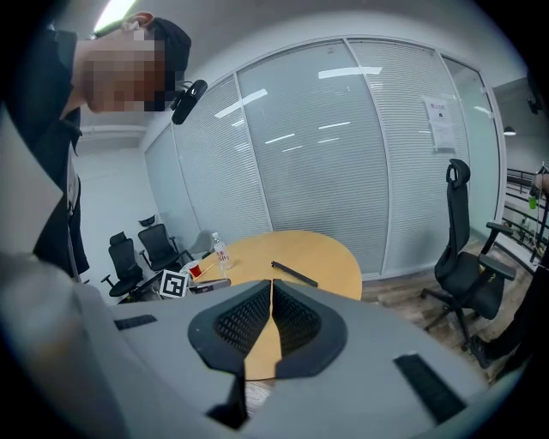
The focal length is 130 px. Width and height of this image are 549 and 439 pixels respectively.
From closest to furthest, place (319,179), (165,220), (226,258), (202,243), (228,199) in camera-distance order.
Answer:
(226,258) < (319,179) < (228,199) < (202,243) < (165,220)

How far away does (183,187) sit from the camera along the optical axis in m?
1.54

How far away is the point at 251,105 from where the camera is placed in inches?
37.32

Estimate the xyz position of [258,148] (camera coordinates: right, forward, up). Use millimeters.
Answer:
(-141, 1071, 620)

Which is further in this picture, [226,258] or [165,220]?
[165,220]

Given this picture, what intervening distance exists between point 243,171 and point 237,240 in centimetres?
78.8

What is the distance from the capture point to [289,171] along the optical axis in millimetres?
1059

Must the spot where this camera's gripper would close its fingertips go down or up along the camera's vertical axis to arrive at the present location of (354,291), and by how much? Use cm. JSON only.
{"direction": "down", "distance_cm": 21.0}

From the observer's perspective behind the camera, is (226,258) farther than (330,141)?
No

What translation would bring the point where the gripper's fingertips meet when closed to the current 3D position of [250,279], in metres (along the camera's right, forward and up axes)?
(-0.112, 0.484, -0.248)

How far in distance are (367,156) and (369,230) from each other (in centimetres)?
61.7

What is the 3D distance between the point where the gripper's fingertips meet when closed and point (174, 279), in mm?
313

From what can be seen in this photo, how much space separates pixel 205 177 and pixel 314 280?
4.873 feet

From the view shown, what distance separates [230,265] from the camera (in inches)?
28.41

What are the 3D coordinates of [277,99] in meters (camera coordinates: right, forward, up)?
(0.026, 0.868, 1.010)

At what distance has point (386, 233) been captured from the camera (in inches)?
37.04

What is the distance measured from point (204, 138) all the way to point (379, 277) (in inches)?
94.57

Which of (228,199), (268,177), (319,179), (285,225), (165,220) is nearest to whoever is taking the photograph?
(319,179)

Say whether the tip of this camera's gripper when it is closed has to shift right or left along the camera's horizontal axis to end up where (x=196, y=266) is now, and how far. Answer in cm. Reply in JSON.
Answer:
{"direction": "left", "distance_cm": 45.7}

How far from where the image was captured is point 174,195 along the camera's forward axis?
5.467 feet

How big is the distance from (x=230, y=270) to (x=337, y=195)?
961 millimetres

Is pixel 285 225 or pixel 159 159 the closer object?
pixel 285 225

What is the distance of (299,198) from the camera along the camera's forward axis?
1.11m

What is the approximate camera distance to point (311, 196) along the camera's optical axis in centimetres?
106.9

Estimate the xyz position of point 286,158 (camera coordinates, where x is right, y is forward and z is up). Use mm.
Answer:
(104, 1028, 504)

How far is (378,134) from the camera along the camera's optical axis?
28.52 inches

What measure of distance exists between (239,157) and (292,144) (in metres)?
0.51
